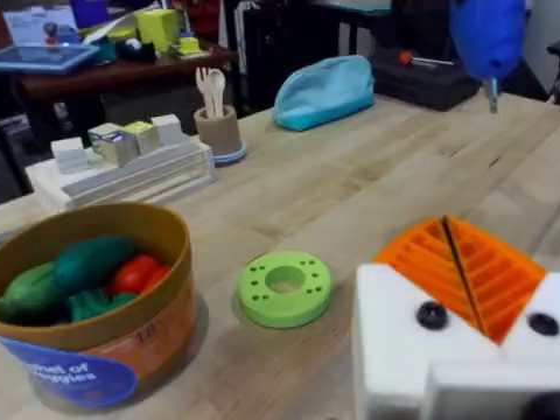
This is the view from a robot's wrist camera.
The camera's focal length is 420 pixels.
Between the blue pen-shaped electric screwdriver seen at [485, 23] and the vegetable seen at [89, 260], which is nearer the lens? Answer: The blue pen-shaped electric screwdriver is nearer.
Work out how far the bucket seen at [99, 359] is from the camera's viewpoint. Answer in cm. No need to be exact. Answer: That's 27cm.
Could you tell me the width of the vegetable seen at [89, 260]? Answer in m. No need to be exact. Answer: 0.03m or so.
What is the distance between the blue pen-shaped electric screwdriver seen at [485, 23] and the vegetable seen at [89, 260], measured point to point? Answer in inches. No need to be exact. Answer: About 12in apart.
